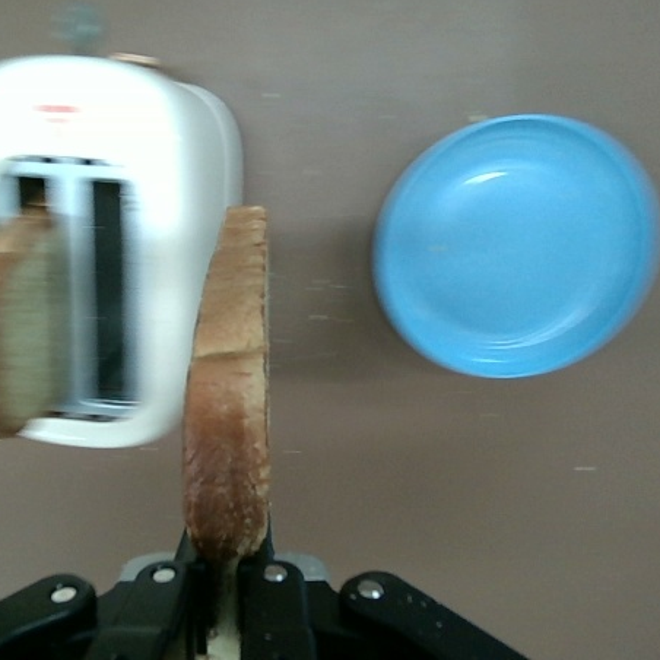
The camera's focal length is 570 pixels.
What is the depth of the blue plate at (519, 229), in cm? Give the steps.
Physical span ≈ 19.7 cm
Edge pixels: (517, 116), (517, 375)
Span in the image = 375 - 116 = 259 px
Depth = focal length · physical span / span in the image = 570 · 19.7 / 259 = 43.4 cm
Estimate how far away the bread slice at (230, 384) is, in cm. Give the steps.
Physical span ≈ 1.7 cm
Edge pixels: (187, 384), (266, 384)
Span in the image = 266 - 187 = 79 px
Depth = focal length · physical span / span in the image = 570 · 1.7 / 79 = 12.3 cm
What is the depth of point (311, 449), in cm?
50.5
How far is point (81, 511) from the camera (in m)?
0.543
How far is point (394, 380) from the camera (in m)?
0.481
